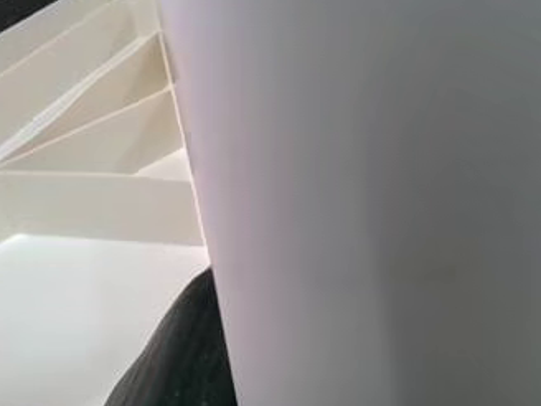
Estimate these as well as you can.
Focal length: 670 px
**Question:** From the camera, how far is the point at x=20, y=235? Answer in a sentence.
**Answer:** The point at x=20, y=235 sits 336 mm from the camera.

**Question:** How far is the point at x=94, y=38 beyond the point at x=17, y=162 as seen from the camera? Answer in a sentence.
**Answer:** Along the optical axis, the point at x=94, y=38 is offset behind the point at x=17, y=162 by 153 mm.

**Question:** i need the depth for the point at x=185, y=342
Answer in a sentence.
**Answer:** The distance from the camera to the point at x=185, y=342 is 67 mm.

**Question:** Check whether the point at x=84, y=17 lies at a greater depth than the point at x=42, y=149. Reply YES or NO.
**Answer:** YES

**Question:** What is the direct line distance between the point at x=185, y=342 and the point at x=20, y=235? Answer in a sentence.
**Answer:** The segment joining the point at x=185, y=342 and the point at x=20, y=235 has a length of 292 mm.

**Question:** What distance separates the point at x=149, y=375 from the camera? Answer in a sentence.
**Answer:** The distance from the camera to the point at x=149, y=375 is 64 mm.

